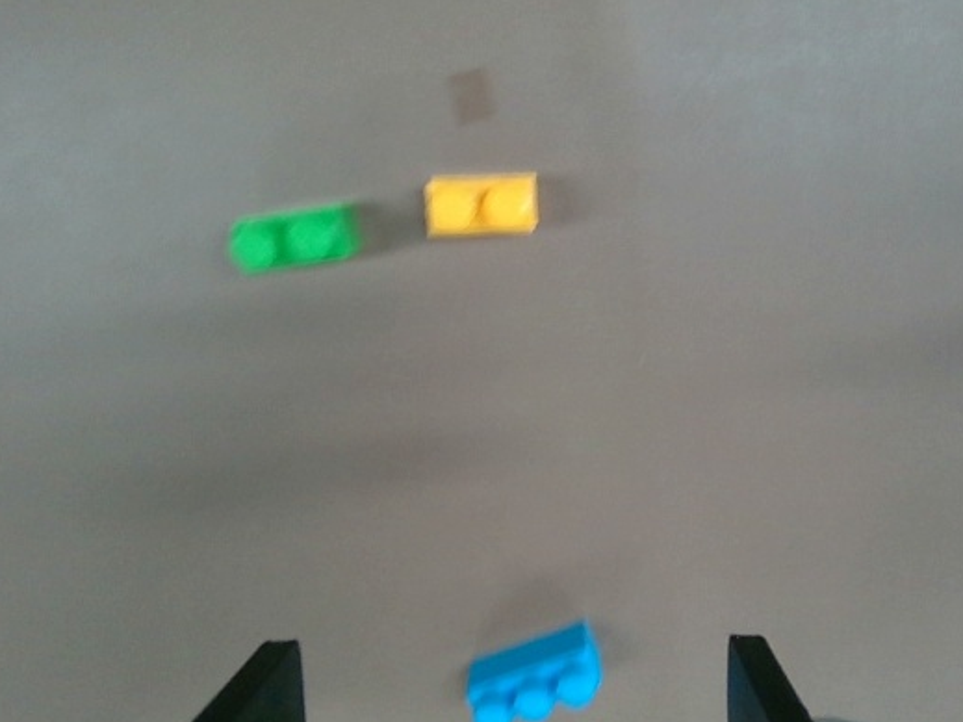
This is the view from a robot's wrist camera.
Find the true width of the small yellow two-stud plastic block. In centimeters, please.
=> 3.4 cm
Please estimate the real-world length of the small yellow two-stud plastic block, taking its longest visible dimension. In centimeters, please.
=> 6.4 cm
The green brick at x=308, y=236 length in centimeters?
=> 7.3 cm
Planning a pinch grasp on the blue brick at x=518, y=682: how wide is it in centimeters?
=> 5.5 cm
How wide is the green brick at x=308, y=236 from the gripper's point of view in centimeters?
=> 3.3 cm
